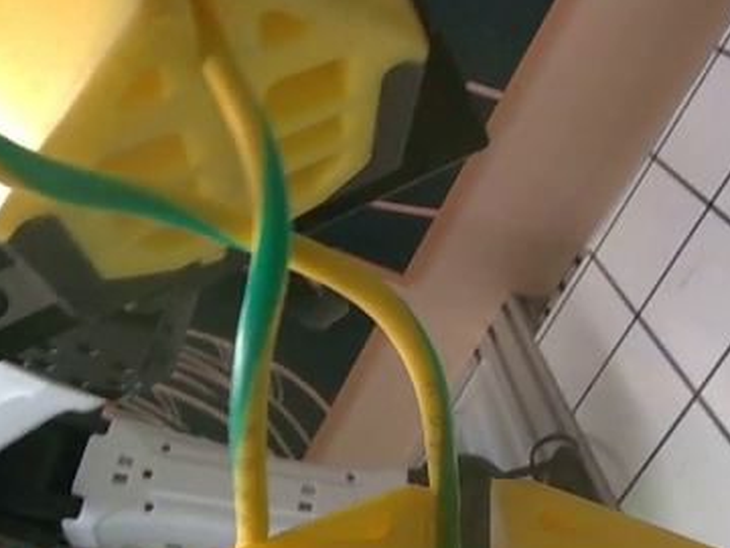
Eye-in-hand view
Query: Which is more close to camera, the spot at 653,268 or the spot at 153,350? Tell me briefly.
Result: Closer: the spot at 153,350
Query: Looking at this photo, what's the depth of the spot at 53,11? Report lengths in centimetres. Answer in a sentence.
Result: The depth is 6.6 cm.
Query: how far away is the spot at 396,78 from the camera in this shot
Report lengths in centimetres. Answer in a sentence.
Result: The spot at 396,78 sits about 9.3 cm away.
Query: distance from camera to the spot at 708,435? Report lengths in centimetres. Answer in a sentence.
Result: I'd estimate 49.0 cm.
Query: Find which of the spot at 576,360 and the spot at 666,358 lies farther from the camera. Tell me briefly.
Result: the spot at 576,360
